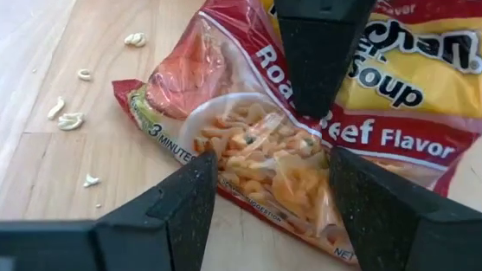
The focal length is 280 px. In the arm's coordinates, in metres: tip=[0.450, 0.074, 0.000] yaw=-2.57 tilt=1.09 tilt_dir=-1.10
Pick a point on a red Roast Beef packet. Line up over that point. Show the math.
Red Roast Beef packet: at (315, 128)
Where the gripper would land: (272, 167)
Gap right in the picture ≈ 0.011 m
Gap up in the picture ≈ 0.006 m
Picture right, in the arm's axes = (cos(yaw), sin(yaw)) = (cos(-2.57), sin(-2.57)) = (-0.841, -0.541)
Picture up, in the arm's axes = (-sin(yaw), cos(yaw)) = (0.541, -0.841)
Move = gap right · picture right + gap up · picture up = 0.011 · (-0.841, -0.541) + 0.006 · (0.541, -0.841) = (-0.006, -0.011) m
New position = tip + move = (0.450, 0.074) + (-0.006, -0.011) = (0.444, 0.063) m
Length of the move = √((-0.006)² + (-0.011)²) = 0.013 m
Lined up before the move (within 0.02 m)? 0.013 < 0.02, so yes
